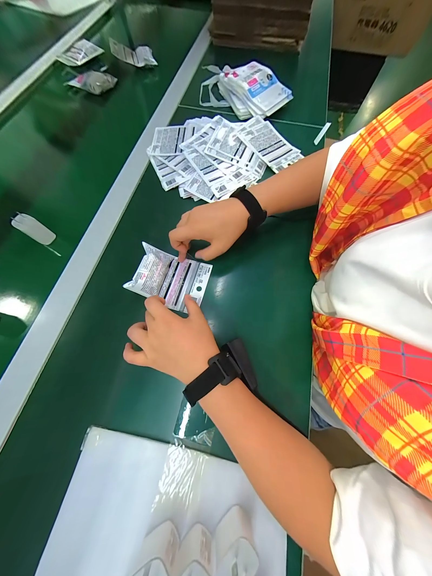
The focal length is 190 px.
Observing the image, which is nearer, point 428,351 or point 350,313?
point 428,351

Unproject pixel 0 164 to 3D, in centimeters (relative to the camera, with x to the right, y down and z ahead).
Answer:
(-125.8, -72.0, 109.4)

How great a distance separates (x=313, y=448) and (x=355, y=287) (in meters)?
0.197

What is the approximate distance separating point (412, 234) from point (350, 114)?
2.442m

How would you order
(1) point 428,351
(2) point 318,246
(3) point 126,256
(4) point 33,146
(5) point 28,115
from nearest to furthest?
(1) point 428,351, (2) point 318,246, (3) point 126,256, (5) point 28,115, (4) point 33,146

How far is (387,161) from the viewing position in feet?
0.585

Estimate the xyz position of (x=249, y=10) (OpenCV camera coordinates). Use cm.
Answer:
(9.8, -82.1, 55.4)

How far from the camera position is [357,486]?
181mm

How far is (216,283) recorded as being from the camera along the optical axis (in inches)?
13.66

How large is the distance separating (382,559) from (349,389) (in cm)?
11.3

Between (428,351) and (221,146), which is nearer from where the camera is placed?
(428,351)

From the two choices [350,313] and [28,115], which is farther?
[28,115]

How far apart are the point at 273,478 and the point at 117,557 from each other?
0.805ft

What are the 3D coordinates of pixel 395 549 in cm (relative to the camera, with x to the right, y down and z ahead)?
(13.4, 19.4, 13.9)

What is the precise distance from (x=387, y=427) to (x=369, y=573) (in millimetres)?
111

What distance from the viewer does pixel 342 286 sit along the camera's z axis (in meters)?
0.218

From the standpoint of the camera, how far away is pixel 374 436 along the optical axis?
16.1 centimetres

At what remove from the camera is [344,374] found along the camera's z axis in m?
0.194

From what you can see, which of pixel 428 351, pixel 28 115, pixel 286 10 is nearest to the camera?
pixel 428 351

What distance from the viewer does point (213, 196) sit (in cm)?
39.1

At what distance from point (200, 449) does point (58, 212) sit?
1.983 metres

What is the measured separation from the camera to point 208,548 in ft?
0.650

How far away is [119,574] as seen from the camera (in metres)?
0.233
